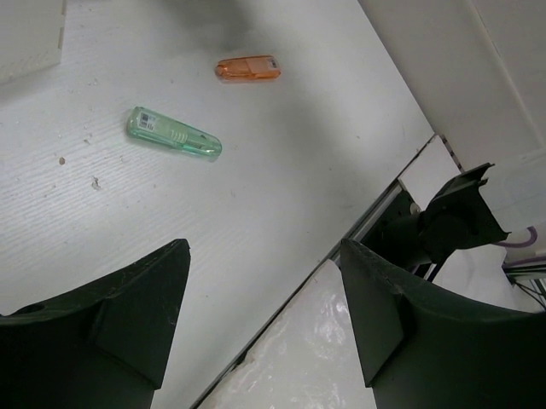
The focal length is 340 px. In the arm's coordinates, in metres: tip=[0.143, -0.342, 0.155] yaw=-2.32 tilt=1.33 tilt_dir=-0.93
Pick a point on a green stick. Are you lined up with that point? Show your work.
Green stick: pixel (173, 135)
Where the gripper would land if lowered vertically: (161, 287)
Error right in the image ~ -0.010 m, ignoring height (the point only appears right of the landing spot because of the viewpoint)
Error up in the image ~ 0.128 m
Image right, in the arm's axes = (cos(yaw), sin(yaw)) = (cos(-2.32), sin(-2.32)) = (-0.681, -0.732)
Image up, in the arm's axes = (-sin(yaw), cos(yaw)) = (0.732, -0.681)
Move = error right * image right + error up * image up = -0.010 * (-0.681, -0.732) + 0.128 * (0.732, -0.681) = (0.101, -0.080) m
New position = tip + move = (0.143, -0.342) + (0.101, -0.080) = (0.244, -0.422) m
Length of the move = sqrt(0.101**2 + (-0.080)**2) = 0.129 m
Lined up (within 0.02 m)? 0.129 >= 0.02, so no
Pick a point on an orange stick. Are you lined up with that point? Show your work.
Orange stick: pixel (248, 68)
Where the gripper would land if lowered vertically: (161, 287)
Error right in the image ~ 0.061 m
Error up in the image ~ 0.241 m
Image right, in the arm's axes = (cos(yaw), sin(yaw)) = (cos(-2.32), sin(-2.32)) = (-0.681, -0.732)
Image up, in the arm's axes = (-sin(yaw), cos(yaw)) = (0.732, -0.681)
Move = error right * image right + error up * image up = 0.061 * (-0.681, -0.732) + 0.241 * (0.732, -0.681) = (0.135, -0.209) m
New position = tip + move = (0.143, -0.342) + (0.135, -0.209) = (0.278, -0.551) m
Length of the move = sqrt(0.135**2 + (-0.209)**2) = 0.249 m
Lined up (within 0.02 m)? 0.249 >= 0.02, so no
